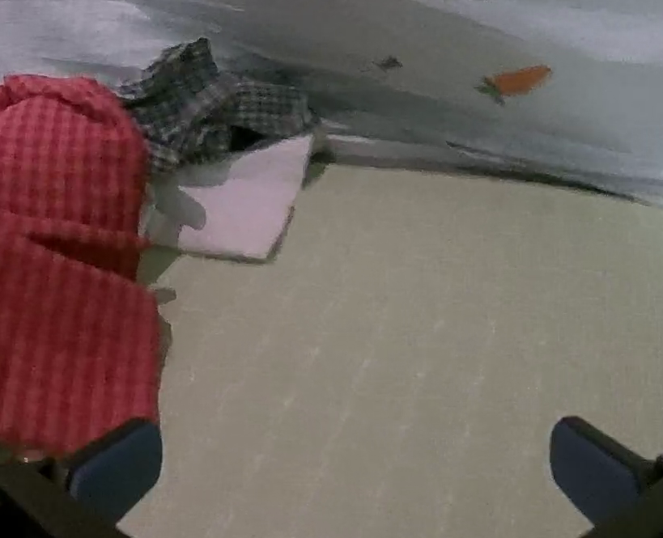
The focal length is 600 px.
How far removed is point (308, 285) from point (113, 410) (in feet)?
0.572

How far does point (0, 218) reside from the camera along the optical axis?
40.5cm

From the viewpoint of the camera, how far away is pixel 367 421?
0.354 meters

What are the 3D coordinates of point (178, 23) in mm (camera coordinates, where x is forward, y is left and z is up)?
(565, 158, 250)

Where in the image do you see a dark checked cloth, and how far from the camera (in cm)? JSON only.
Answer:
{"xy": [210, 108], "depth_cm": 53.5}

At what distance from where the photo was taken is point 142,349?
41.5 centimetres

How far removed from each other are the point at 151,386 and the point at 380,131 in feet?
1.055

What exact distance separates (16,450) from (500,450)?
0.312 metres

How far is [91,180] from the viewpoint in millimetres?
463

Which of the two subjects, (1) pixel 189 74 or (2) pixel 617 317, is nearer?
(2) pixel 617 317

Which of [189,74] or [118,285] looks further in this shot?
[189,74]

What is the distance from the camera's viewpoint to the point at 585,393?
1.145ft

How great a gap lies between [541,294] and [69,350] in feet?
1.130

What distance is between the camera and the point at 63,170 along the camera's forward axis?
45.1cm

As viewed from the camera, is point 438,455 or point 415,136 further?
point 415,136

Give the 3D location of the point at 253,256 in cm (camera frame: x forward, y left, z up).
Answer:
(49.0, 6.4, 1.1)

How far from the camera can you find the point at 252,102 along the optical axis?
1.829 ft

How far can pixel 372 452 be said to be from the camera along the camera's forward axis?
336mm
